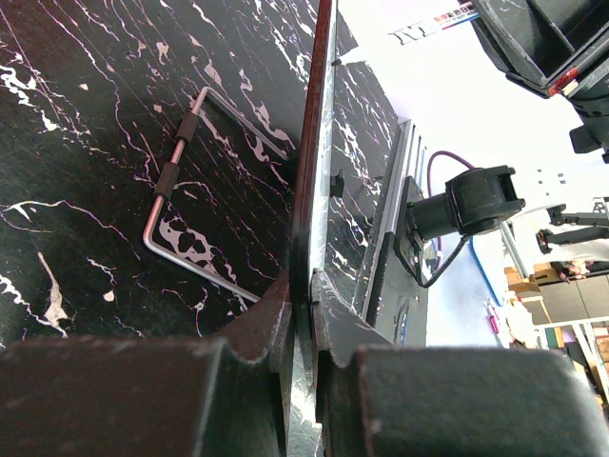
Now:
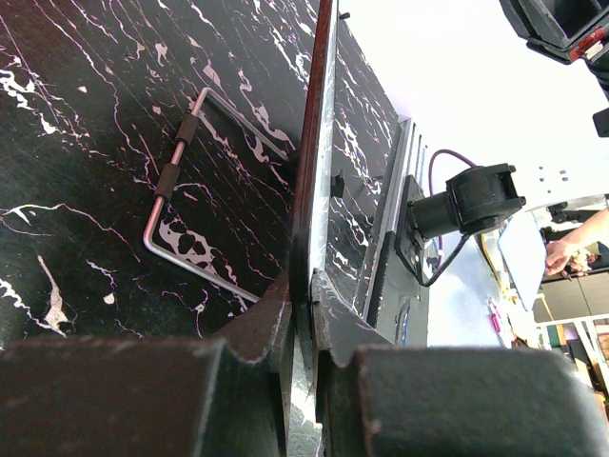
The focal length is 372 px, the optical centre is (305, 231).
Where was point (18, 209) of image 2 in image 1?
[19, 206]
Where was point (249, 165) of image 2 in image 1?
[250, 164]
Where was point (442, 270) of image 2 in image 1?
[441, 272]
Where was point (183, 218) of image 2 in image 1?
[183, 216]
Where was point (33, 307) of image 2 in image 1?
[33, 303]
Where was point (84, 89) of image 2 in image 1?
[85, 86]
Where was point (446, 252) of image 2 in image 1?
[445, 254]
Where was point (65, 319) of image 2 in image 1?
[64, 316]
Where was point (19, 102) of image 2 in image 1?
[20, 99]
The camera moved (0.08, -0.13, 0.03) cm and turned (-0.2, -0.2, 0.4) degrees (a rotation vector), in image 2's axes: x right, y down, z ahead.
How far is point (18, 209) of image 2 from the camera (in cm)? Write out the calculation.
Match in image 1: (19, 206)
Lens distortion: small
Without the rotation = (19, 206) rotated by (0.2, 0.2, -0.4) degrees = (21, 207)
Parallax in x = 21 − 18 = 3 px, too small to triangulate
Depth ≈ 17.4 cm
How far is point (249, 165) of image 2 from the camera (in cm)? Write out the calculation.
Match in image 1: (250, 164)
Lens distortion: small
Without the rotation = (250, 164) rotated by (0.2, 0.2, -0.4) degrees = (251, 163)
Parallax in x = 251 − 249 = 2 px, too small to triangulate
Depth ≈ 32.0 cm
